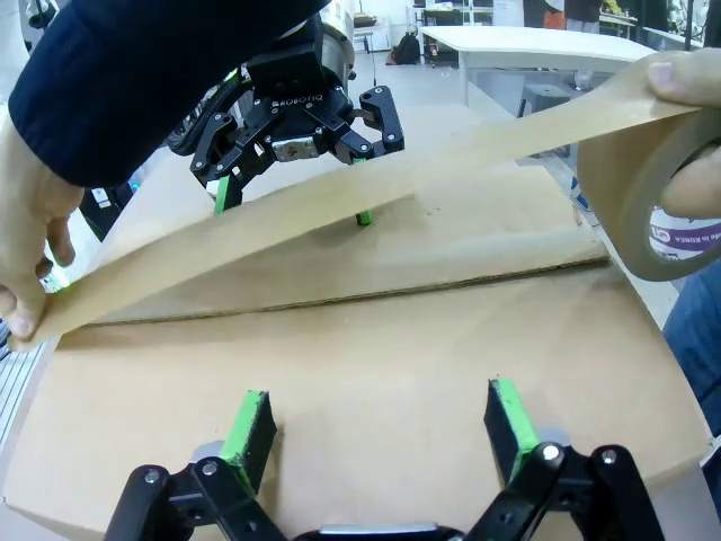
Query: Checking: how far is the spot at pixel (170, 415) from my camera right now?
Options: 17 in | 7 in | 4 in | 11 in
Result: 7 in
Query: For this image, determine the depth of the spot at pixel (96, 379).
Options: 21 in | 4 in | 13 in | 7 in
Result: 7 in
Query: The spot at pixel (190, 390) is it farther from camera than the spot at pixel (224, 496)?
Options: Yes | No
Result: Yes
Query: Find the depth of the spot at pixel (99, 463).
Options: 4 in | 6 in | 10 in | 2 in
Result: 6 in
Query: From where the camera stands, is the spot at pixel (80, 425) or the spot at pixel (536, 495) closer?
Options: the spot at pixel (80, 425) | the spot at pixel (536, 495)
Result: the spot at pixel (536, 495)
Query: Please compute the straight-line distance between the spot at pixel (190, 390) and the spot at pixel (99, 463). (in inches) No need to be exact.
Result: 2 in.
